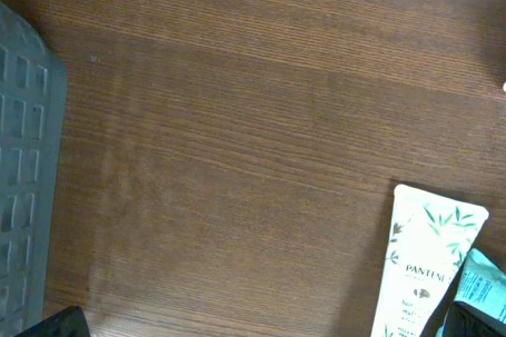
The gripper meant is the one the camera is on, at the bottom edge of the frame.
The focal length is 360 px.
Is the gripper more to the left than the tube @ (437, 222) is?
yes
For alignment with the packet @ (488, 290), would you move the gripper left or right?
right
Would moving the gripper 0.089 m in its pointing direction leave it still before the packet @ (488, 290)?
yes
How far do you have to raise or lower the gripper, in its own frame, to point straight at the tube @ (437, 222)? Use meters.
down 0.078 m
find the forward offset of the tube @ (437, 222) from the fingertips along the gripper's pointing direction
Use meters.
0.187 m
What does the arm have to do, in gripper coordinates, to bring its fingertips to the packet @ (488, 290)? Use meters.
right 0.176 m, down 0.122 m, forward 0.155 m
